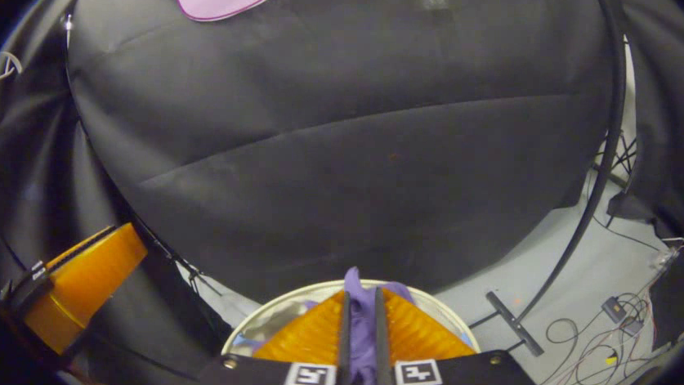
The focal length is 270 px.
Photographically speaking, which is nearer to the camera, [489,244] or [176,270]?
[176,270]

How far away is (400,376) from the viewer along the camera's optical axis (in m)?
0.062

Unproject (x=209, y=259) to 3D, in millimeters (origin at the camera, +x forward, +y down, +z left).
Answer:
(602, 198, 347)

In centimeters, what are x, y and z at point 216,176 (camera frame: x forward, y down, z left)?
(48.7, -3.4, 25.4)

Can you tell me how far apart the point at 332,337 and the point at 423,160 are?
18.18 inches

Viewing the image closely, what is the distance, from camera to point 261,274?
2.103 feet

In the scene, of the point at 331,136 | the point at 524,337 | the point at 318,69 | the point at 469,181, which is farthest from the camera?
the point at 524,337

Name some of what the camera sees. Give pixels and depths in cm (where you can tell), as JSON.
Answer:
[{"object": "black hoop tube", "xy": [609, 148]}, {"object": "purple garment", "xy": [364, 332]}, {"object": "short metal bar", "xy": [511, 324], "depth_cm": 68.8}, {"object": "round pale hamper", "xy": [263, 315]}]

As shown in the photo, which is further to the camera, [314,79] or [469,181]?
[469,181]

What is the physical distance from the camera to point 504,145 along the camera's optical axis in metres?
0.496

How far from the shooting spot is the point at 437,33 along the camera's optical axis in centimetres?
36.8

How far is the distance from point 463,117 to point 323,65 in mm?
290

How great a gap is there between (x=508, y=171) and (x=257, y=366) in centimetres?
64.8

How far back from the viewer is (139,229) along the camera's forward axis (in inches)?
19.72

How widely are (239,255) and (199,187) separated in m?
0.217

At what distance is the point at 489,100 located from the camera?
438 mm

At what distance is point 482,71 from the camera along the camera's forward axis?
0.406 metres

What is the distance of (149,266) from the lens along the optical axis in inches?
19.78
